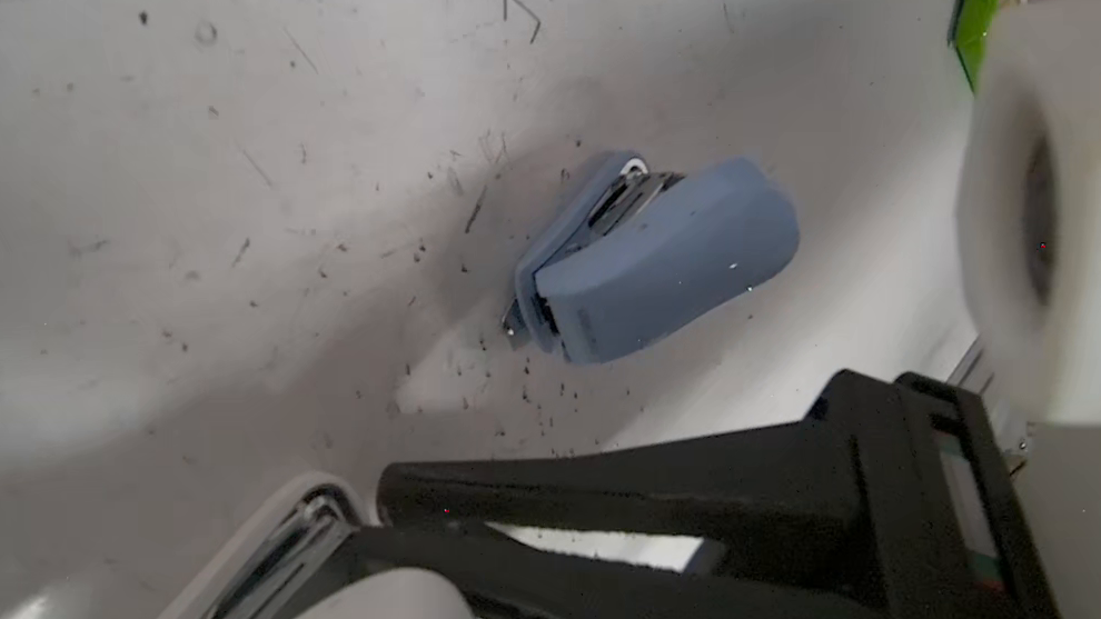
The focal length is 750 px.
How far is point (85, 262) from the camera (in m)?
0.111
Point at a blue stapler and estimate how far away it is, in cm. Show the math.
Position in the image: (654, 246)
Edge pixels: (507, 312), (763, 174)
Span in the image = sqrt((763 - 507)^2 + (312 - 174)^2) = 291 px
Actual span ≈ 6.2 cm
Distance from the camera = focal length * actual span / span in the image = 750 * 6.2 / 291 = 16.0 cm
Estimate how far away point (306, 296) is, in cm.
13.8
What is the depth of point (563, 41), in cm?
17.8
